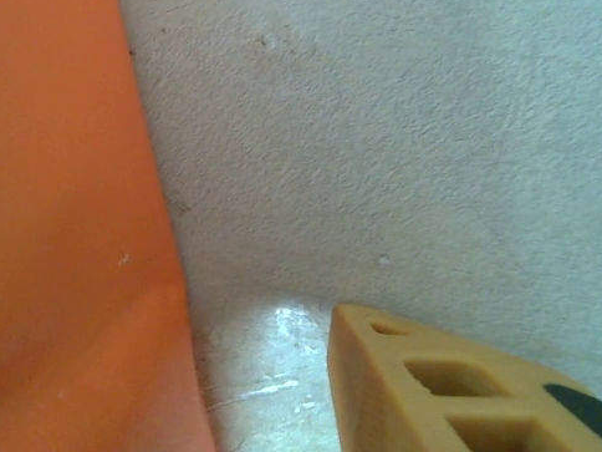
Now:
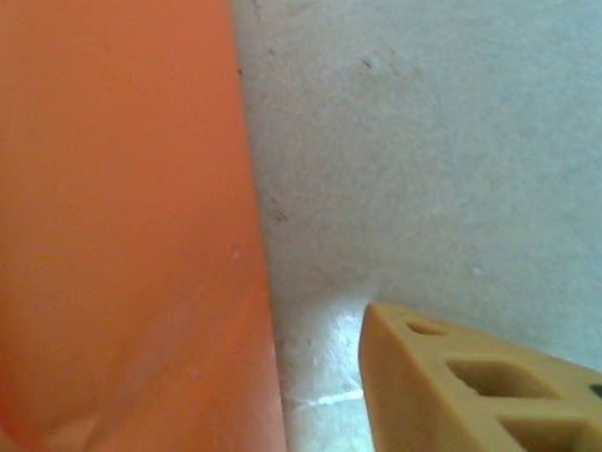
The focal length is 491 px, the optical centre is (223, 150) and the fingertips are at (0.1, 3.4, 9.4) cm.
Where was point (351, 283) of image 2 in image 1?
[258, 275]
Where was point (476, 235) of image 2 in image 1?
[381, 224]
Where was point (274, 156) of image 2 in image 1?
[173, 143]
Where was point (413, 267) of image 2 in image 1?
[319, 257]
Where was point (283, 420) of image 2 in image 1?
[200, 418]
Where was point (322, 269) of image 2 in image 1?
[228, 261]
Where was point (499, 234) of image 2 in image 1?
[404, 222]
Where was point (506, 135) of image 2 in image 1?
[407, 116]
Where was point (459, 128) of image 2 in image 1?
[360, 110]
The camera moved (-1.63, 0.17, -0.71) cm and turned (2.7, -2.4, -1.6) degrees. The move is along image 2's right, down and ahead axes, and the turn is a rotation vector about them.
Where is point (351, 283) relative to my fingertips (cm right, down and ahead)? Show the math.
Same point in image 1: (258, 275)
Lens distortion: small
Without the rotation = (258, 275) rotated by (-2.7, 2.4, 1.6) degrees = (275, 302)
Shift in x = 275 − 351 = -76 px
Pixels from centre = 275 − 223 = 52 px
Depth = (focal length × move right − pixels from centre × move ahead) ÷ shift = (491 × (-1.63) − 52 × (-0.71)) ÷ (-76) = (-800.33 − (-36.92)) ÷ (-76) = -763.41 ÷ (-76) = 10.0 cm
Right of the camera = (x − centre x) × depth ÷ focal length = (351 − 223) × 10.0 ÷ 491 = 2.6 cm
Down from the camera = (y − centre y) × depth ÷ focal length = (283 − 150) × 10.0 ÷ 491 = 2.7 cm
Offset = (right, down, depth) − fingertips = (2.6, 2.7, 10.0) − (0.1, 3.4, 9.4) = (2.5, -0.7, 0.6) cm
Between the fingers? maybe
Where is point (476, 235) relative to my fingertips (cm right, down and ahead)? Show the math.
Same point in image 1: (381, 224)
Lens distortion: small
Without the rotation = (381, 224) rotated by (-2.7, 2.4, 1.6) degrees = (403, 254)
Shift in x = 403 − 476 = -73 px
Pixels from centre = 403 − 223 = 180 px
Depth = (focal length × move right − pixels from centre × move ahead) ÷ shift = (491 × (-1.63) − 180 × (-0.71)) ÷ (-73) = (-800.33 − (-127.8)) ÷ (-73) = -672.53 ÷ (-73) = 9.2 cm
Right of the camera = (x − centre x) × depth ÷ focal length = (476 − 223) × 9.2 ÷ 491 = 4.7 cm
Down from the camera = (y − centre y) × depth ÷ focal length = (235 − 150) × 9.2 ÷ 491 = 1.6 cm
Offset = (right, down, depth) − fingertips = (4.7, 1.6, 9.2) − (0.1, 3.4, 9.4) = (4.6, -1.8, -0.2) cm
Between the fingers? maybe
